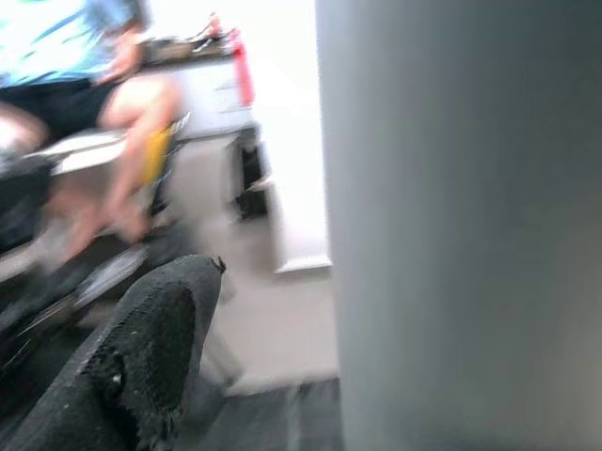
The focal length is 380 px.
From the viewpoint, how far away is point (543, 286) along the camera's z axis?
0.05 m

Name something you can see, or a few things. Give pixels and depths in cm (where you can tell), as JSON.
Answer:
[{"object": "leg", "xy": [461, 225], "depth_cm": 4.9}, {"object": "seated person", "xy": [85, 85]}]

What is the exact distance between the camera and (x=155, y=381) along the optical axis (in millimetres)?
68

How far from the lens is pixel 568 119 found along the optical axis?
0.140ft

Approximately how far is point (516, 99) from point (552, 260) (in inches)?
1.36

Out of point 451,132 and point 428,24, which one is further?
point 428,24

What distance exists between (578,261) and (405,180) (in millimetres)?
38

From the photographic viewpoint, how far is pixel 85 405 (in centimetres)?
5.8

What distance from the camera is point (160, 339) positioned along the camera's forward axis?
2.63 inches

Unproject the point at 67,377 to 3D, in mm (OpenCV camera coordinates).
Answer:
(-39, 26, 63)

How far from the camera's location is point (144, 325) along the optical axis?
0.06 metres

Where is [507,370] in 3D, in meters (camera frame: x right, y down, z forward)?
(0.027, 0.019, 0.049)

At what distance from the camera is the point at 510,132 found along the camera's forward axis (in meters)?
0.04

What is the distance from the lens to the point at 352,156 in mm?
53

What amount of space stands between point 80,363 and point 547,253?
81 mm

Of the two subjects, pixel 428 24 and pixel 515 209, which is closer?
pixel 515 209
